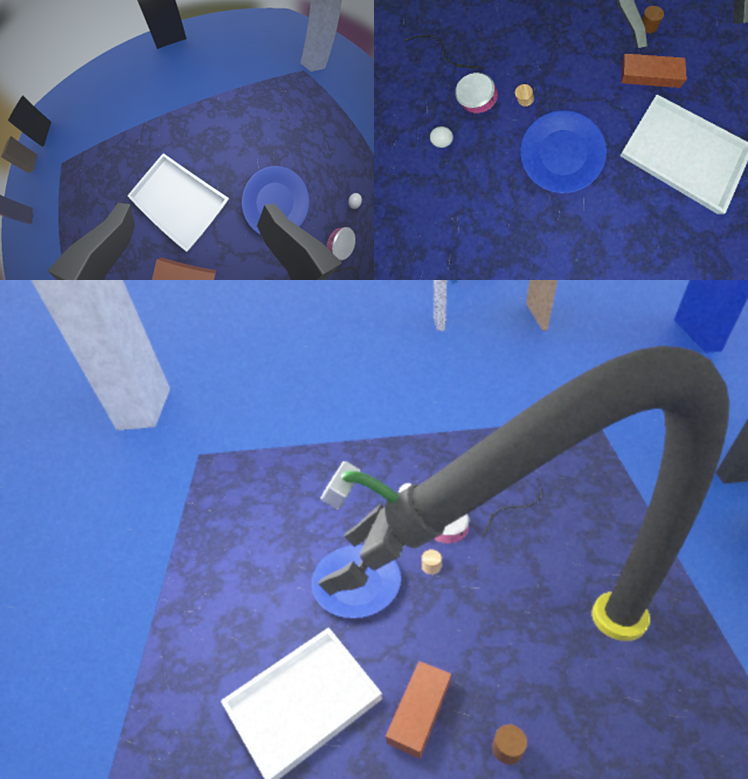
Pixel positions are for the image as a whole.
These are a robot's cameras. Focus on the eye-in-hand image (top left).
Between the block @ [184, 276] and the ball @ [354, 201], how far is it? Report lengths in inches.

Roughly 17.9 in in a straight line.

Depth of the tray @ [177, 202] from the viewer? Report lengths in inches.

Looks like 14.7 in.

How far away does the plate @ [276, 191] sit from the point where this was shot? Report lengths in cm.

I'd say 32.7 cm.

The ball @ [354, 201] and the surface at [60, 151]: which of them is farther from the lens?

The surface at [60, 151].

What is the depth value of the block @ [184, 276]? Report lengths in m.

Close to 0.248 m.

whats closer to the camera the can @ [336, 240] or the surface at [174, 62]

The can @ [336, 240] is in front.

